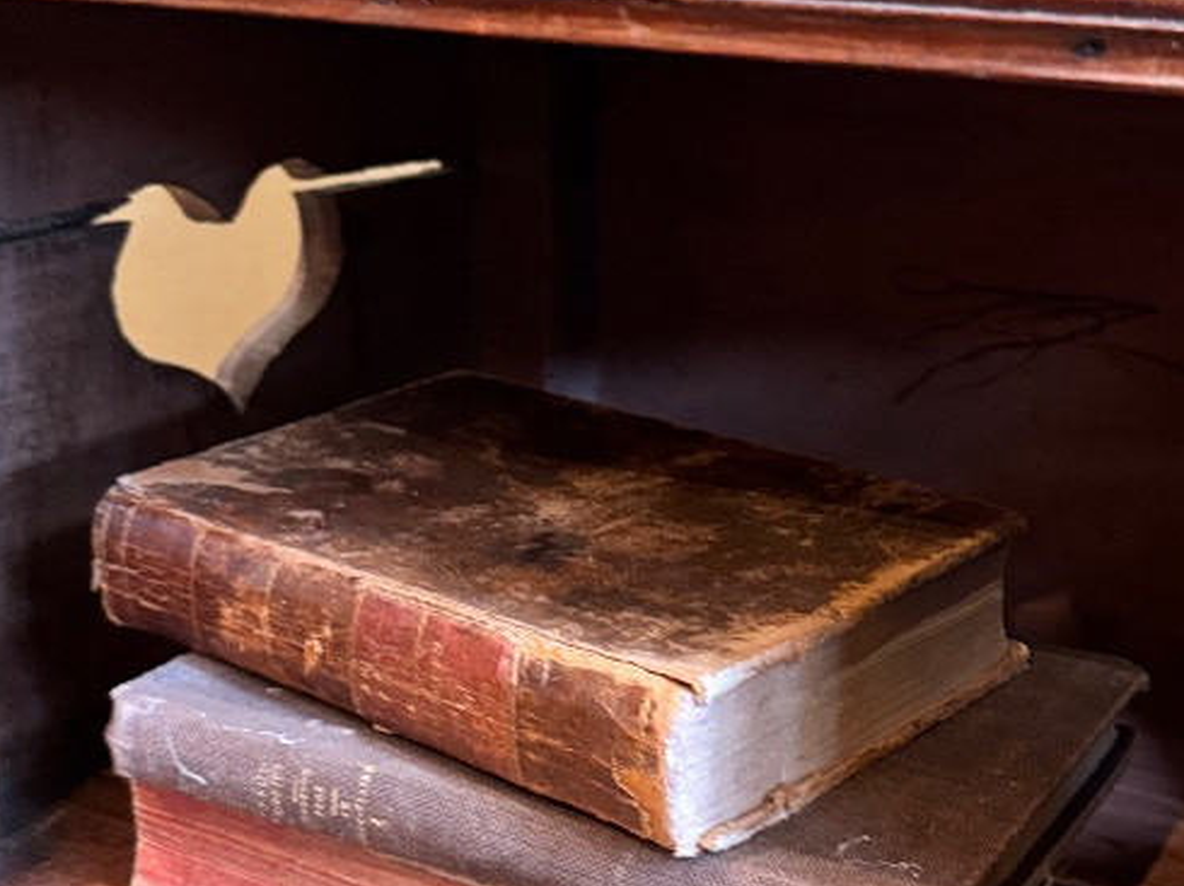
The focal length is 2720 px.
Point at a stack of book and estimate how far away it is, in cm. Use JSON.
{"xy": [593, 742], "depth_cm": 53.3}
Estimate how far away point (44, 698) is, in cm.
68.4
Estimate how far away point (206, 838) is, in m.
0.613
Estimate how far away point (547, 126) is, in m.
0.789
